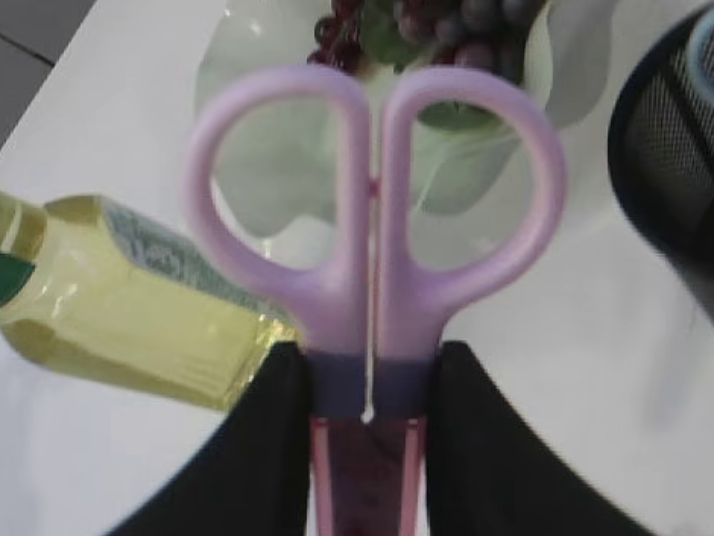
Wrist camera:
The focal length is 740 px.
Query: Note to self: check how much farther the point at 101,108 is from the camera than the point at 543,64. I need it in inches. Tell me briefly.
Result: Roughly 11.6 inches.
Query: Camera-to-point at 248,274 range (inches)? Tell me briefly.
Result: It's 4.2 inches away.
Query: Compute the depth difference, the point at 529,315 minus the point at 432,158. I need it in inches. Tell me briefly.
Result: Looks like -2.2 inches.
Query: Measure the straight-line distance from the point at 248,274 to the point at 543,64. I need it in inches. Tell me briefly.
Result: approx 8.7 inches
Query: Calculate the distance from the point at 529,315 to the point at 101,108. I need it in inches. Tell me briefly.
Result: Straight line: 16.2 inches.
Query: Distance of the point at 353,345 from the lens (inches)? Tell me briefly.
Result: Its depth is about 4.3 inches.
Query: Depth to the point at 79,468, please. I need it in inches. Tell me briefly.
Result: Approximately 18.0 inches.
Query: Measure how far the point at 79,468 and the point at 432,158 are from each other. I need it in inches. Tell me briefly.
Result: Close to 11.0 inches.
